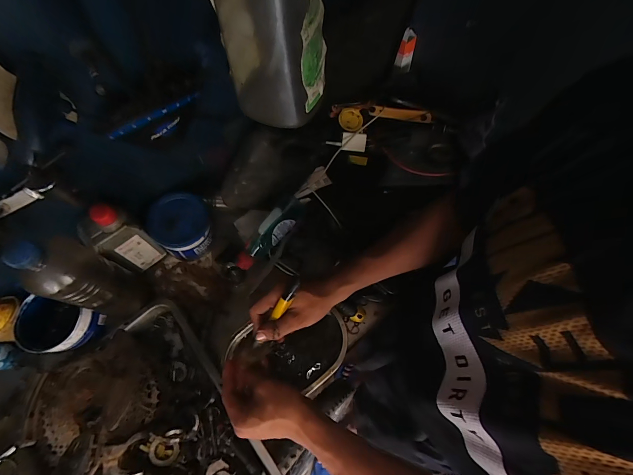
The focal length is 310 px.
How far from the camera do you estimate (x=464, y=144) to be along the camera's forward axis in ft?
2.005

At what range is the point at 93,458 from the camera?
40.7 cm

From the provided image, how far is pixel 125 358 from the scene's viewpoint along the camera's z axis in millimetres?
495

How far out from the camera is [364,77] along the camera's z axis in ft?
2.143

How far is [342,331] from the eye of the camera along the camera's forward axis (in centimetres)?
55.6

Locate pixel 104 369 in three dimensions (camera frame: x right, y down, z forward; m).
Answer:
(-0.327, 0.203, 0.473)

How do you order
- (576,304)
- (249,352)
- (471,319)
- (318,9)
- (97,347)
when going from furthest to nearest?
(97,347) → (249,352) → (471,319) → (576,304) → (318,9)

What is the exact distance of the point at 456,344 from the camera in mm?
328

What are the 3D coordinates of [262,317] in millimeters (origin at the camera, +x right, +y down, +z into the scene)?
(-77, 113, 434)

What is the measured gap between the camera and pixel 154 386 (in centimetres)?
50.2

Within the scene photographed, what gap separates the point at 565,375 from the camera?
19.9 centimetres

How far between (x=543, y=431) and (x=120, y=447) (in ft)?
1.749

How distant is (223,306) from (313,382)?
0.708 feet

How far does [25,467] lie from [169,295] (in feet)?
1.020

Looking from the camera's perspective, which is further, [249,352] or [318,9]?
[249,352]

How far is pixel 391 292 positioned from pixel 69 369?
1.795 feet

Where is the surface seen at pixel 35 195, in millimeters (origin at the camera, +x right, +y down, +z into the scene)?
(-355, -53, 388)

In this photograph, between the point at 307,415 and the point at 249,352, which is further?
the point at 249,352

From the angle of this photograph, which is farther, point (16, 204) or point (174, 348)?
point (174, 348)

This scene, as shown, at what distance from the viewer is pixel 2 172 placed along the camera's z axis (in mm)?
357

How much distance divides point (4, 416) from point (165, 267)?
33.2 centimetres

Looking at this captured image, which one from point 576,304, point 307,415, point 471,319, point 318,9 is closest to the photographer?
point 318,9

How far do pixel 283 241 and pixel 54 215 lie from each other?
0.365 m
